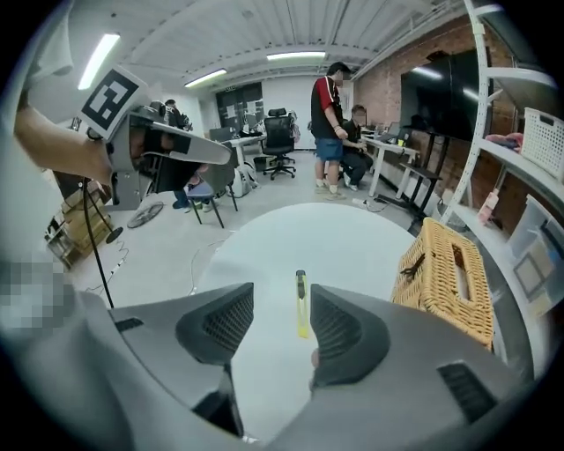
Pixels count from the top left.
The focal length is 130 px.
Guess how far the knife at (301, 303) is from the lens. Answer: The knife at (301, 303) lies at roughly 0.18 meters from the camera.
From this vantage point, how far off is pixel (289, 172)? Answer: The camera is separated from pixel (289, 172) by 2.44 meters.
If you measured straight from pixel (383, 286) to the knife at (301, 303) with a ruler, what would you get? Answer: Measured point to point, pixel (383, 286) and the knife at (301, 303) are 0.15 meters apart.
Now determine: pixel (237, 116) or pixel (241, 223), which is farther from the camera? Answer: Comparing how far pixel (237, 116) and pixel (241, 223) are from the camera, the farther is pixel (237, 116).
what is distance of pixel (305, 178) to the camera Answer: From the viewpoint of this photo, pixel (305, 178) is 2.41 meters away.
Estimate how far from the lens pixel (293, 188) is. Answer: Relative to the camera, pixel (293, 188) sits at a depth of 2.06 meters.
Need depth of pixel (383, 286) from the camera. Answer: From the lens, pixel (383, 286) is about 0.19 meters away.
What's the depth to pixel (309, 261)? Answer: The scene depth at pixel (309, 261) is 0.26 meters.
